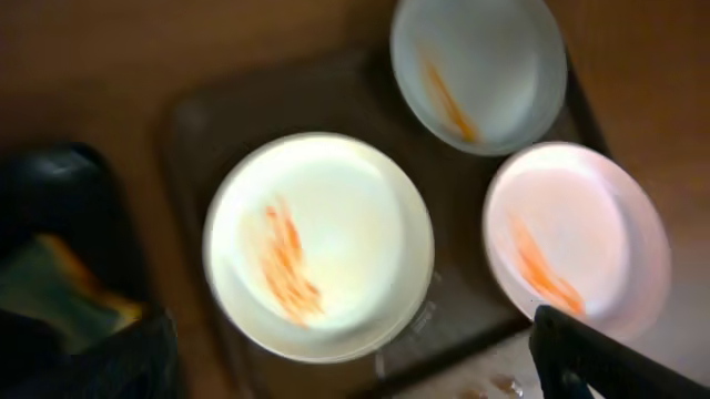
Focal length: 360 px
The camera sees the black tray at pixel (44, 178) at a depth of 0.28 metres.
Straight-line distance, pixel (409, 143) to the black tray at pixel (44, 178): 0.30 metres.
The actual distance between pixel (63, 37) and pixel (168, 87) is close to 0.10 metres.
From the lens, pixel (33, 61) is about 0.30 metres away.
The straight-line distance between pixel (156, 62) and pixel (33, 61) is 0.10 metres.
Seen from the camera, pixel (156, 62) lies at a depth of 0.32 metres.
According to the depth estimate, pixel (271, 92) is 0.33 metres from the camera.
